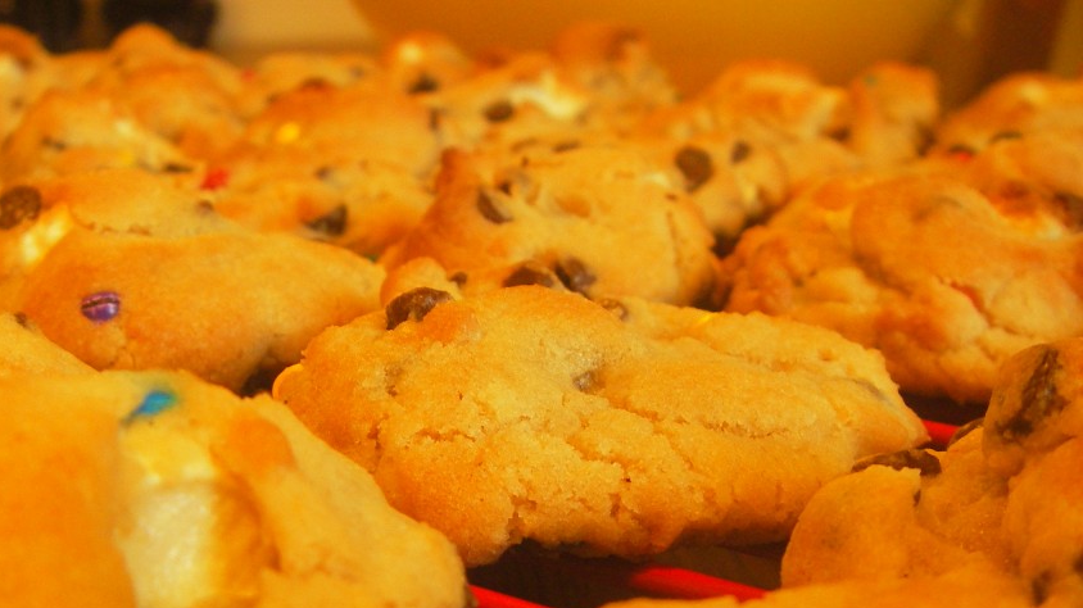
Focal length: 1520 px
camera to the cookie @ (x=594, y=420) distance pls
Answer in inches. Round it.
6 in
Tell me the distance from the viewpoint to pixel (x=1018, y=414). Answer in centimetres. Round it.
12 cm
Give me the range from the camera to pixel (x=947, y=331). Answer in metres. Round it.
0.18 m
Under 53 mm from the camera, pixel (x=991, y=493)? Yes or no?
no
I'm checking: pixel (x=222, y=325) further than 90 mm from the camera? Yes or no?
yes
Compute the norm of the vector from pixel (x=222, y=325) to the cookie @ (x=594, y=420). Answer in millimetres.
43 mm
